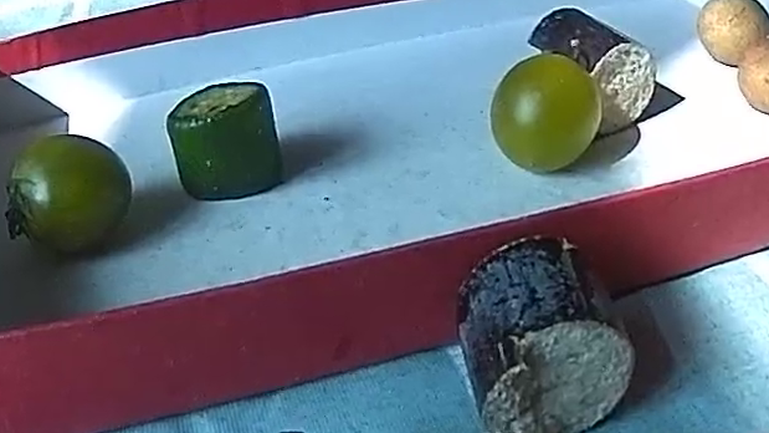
[INFO] the green cut cylinder aperture needed: 3.2 cm.
[INFO] the dark green tomato near (544, 105) breadth: 3.3 cm.
[INFO] line length the dark green tomato near (544, 105) to the green cut cylinder near (220, 127): 9.5 cm.
[INFO] the green cut cylinder depth from viewpoint: 26.5 cm.
[INFO] lens-to-dark green tomato near (544, 105) distance: 27.1 cm.
